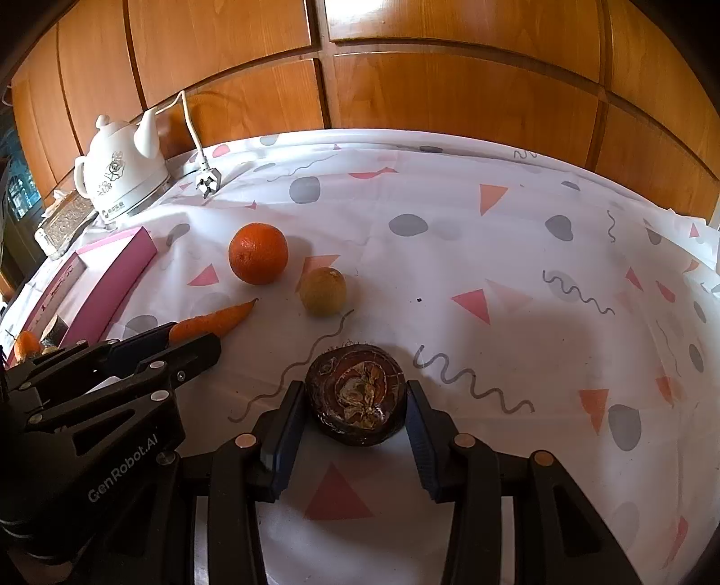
Query: Please compare the point at 218,236 and the point at 129,206 and say which is nearer to the camera.
Result: the point at 218,236
Query: Give me the direct distance from the point at 129,206 to the point at 536,399. (in cm)
Result: about 52.3 centimetres
Query: What's the depth to the point at 536,399? (in cm)
Result: about 11.0 centimetres
Query: The point at 524,208 vs the point at 369,293: is the first one nearer the camera? (yes/no)
Result: no
Query: The point at 576,406 is it farther from camera than the point at 532,309? (yes/no)
Result: no
Query: The point at 218,236 and the point at 524,208: distance? (in cm)
Result: about 26.2 centimetres
